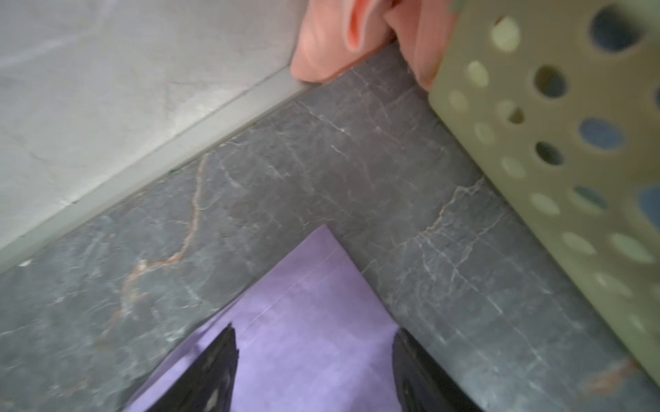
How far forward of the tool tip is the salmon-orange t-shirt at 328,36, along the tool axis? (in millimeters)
83 mm

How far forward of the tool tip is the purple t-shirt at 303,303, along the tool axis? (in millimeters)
24 mm

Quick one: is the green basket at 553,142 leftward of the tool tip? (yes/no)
No

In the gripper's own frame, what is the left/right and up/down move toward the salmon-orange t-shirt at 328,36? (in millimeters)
Right 9 mm; up 107 mm

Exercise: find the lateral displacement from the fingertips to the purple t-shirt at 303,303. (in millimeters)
Left 5 mm

